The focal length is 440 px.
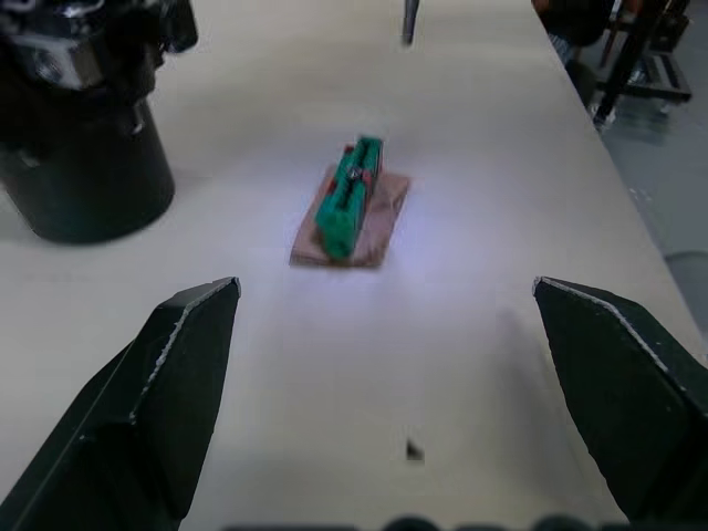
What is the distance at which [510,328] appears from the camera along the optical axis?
11.4 centimetres

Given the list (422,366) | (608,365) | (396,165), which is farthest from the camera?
(396,165)

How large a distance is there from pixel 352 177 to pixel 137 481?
92 millimetres

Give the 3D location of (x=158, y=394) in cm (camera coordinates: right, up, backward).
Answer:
(-2.8, -1.9, -6.3)

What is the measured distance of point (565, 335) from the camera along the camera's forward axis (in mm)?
88

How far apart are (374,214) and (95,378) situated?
0.094 metres

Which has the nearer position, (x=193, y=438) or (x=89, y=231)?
(x=193, y=438)

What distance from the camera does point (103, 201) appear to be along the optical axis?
0.403 feet

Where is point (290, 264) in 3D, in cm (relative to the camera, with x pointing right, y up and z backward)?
(-1.9, 0.0, -13.0)

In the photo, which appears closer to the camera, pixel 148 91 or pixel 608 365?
pixel 608 365

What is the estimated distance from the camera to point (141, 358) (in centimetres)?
6.5

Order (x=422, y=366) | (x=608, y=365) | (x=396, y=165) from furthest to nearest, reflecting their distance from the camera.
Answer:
(x=396, y=165), (x=422, y=366), (x=608, y=365)

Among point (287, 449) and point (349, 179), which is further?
point (349, 179)

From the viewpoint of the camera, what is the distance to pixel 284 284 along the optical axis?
0.125 meters

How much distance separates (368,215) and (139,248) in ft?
0.235

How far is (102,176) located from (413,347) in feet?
0.313

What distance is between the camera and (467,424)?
0.096 meters

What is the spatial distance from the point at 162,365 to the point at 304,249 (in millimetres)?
70

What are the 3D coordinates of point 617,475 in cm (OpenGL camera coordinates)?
(4.4, -3.5, -7.1)

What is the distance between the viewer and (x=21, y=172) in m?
0.111

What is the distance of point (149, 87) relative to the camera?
0.116 m

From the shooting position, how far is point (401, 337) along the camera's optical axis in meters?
0.112

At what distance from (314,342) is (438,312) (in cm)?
3.4
